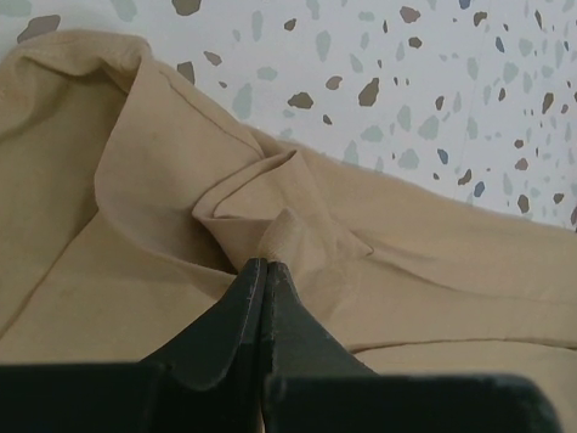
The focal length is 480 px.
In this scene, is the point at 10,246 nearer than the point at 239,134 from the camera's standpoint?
Yes

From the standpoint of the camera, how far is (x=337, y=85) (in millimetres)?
315

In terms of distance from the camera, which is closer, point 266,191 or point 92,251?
point 92,251

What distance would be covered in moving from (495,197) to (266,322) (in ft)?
1.246

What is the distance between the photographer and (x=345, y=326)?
13.54 inches

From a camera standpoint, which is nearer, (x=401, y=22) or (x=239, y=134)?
(x=239, y=134)

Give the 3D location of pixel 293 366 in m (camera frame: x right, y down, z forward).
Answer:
(0.001, 0.023, 0.074)

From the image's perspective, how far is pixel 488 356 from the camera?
0.438 meters

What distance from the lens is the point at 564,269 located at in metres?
0.498

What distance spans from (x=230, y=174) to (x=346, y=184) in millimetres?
92

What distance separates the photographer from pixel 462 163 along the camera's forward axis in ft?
1.290

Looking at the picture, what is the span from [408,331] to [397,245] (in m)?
0.076

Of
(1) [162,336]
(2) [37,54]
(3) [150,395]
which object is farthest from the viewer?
(1) [162,336]

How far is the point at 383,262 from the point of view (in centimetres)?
35.1

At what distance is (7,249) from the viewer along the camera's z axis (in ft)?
0.738

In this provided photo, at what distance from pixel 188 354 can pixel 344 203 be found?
25.3cm

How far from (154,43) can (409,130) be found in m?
0.198

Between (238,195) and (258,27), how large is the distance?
4.07 inches

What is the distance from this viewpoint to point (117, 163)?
23.4 centimetres

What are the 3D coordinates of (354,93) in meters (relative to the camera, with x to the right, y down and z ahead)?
(0.045, -0.086, 0.324)

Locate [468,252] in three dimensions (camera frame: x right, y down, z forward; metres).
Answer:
(0.154, 0.030, 0.405)

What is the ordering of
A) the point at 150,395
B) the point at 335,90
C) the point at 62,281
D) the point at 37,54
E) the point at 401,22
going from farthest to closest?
the point at 401,22
the point at 335,90
the point at 62,281
the point at 37,54
the point at 150,395

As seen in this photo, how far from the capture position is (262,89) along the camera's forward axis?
0.287 metres
